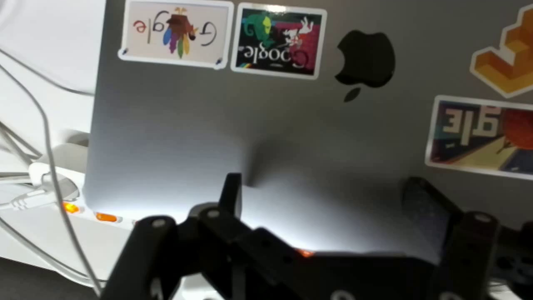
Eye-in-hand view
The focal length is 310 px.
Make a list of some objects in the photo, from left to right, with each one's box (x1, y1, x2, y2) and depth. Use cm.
1. white cable: [0, 175, 31, 184], 36.6 cm
2. white cable: [0, 128, 32, 168], 34.0 cm
3. white power strip: [24, 144, 136, 230], 31.2 cm
4. gray laptop: [84, 0, 533, 257], 16.0 cm

